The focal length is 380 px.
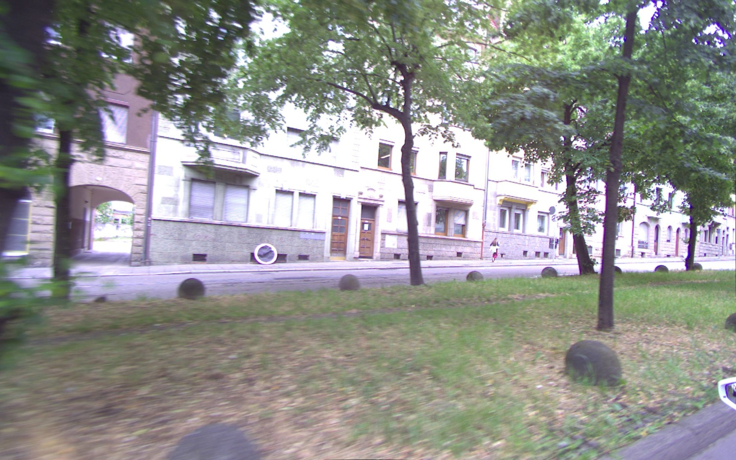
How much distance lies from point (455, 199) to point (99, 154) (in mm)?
19561

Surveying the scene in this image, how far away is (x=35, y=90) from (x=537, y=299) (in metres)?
7.40

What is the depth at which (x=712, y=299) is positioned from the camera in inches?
312

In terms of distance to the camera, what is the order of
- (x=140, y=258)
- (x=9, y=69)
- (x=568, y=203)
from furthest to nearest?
(x=140, y=258)
(x=568, y=203)
(x=9, y=69)

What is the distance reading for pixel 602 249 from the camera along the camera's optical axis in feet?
18.0

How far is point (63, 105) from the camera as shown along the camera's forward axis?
2.19 metres

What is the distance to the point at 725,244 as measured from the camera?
1888 inches

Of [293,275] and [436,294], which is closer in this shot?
[436,294]

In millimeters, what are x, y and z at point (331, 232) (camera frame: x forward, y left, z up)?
(19753, 2068, 6)

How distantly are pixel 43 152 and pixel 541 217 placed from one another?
30.8 meters

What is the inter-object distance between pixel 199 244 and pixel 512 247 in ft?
66.2

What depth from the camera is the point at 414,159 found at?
2236 centimetres

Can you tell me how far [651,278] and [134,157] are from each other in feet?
62.5

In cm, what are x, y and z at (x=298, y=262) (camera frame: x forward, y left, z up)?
(1807, 346, -134)

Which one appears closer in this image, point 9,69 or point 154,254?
point 9,69

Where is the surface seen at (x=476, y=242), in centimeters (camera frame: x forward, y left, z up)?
(2466, -691, -58)

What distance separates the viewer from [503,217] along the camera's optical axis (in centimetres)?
2665

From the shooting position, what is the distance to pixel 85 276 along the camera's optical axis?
11328mm

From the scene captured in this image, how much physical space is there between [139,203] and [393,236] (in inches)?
485

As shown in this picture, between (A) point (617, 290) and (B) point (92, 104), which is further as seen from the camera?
(A) point (617, 290)

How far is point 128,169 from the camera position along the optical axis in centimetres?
1499

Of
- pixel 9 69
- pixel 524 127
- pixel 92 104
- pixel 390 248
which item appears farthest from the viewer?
pixel 390 248

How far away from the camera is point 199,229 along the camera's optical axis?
16.4 meters
